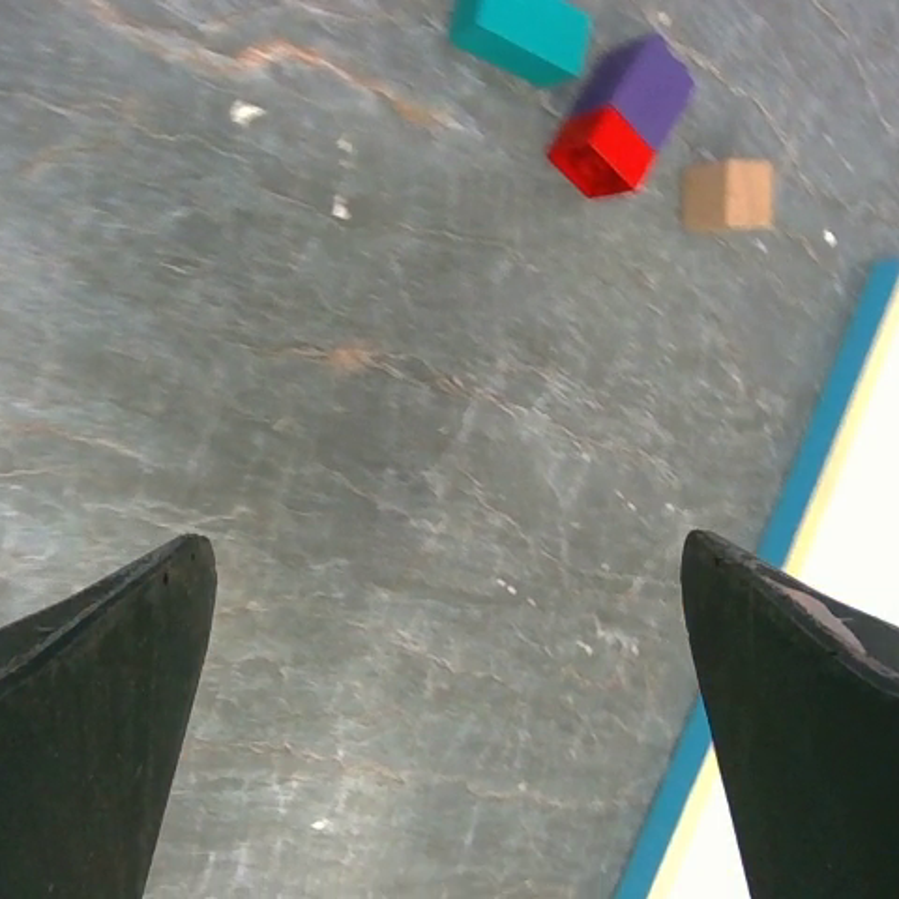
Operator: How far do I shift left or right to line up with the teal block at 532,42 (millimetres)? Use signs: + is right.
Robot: 34
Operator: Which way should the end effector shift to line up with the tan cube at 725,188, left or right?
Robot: right
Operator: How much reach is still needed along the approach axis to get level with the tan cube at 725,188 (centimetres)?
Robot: 24.4
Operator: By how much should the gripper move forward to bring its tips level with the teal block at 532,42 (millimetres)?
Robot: 240
